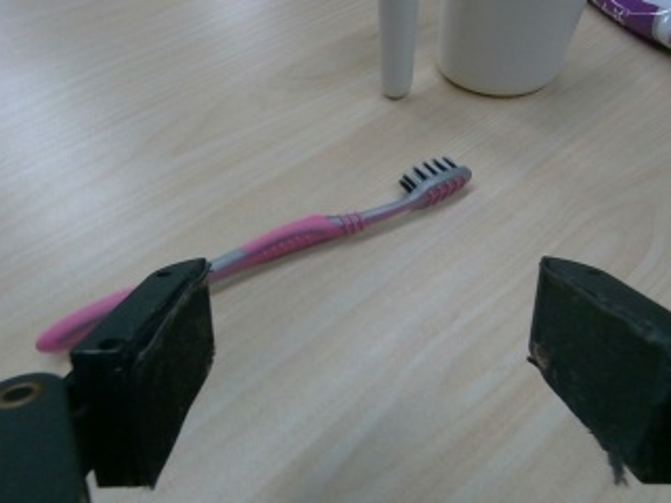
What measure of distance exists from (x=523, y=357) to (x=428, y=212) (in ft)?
0.242

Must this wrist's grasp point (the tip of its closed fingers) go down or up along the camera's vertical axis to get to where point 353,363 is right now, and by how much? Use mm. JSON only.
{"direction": "down", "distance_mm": 31}

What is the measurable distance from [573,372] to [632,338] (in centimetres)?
1.7

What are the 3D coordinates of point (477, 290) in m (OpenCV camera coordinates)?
(0.054, 0.015, 0.173)

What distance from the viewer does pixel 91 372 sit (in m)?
0.064

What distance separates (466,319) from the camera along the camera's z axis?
0.166 meters

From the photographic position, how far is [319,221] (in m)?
0.189

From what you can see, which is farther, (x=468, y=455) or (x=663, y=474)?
(x=468, y=455)

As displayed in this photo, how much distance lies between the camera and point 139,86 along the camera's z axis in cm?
28.1

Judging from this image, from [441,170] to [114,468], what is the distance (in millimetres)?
171

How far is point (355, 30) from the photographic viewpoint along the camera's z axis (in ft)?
1.030

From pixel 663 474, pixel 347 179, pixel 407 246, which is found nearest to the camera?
pixel 663 474

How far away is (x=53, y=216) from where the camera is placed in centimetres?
21.0

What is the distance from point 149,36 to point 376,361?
0.293 m

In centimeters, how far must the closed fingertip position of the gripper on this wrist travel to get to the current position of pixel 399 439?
5.8

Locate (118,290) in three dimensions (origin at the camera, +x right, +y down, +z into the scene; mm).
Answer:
(-87, 16, 182)

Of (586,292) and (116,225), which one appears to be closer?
(586,292)

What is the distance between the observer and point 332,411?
146mm

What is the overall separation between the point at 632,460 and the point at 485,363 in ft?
0.276

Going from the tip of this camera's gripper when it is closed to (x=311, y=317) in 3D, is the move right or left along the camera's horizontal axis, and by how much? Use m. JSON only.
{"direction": "left", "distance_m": 0.019}

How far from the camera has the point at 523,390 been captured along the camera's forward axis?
0.484 ft

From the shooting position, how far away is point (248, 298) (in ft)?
0.577

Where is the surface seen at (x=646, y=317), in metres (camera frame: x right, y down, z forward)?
(0.049, 0.010, 0.071)

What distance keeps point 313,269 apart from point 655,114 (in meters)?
0.203

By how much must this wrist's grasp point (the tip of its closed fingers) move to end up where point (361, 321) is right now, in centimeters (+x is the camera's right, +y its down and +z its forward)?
(-0.1, 1.8, 5.4)

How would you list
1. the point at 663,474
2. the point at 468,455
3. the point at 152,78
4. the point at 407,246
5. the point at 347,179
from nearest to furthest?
1. the point at 663,474
2. the point at 468,455
3. the point at 407,246
4. the point at 347,179
5. the point at 152,78

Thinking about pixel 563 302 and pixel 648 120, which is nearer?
pixel 563 302
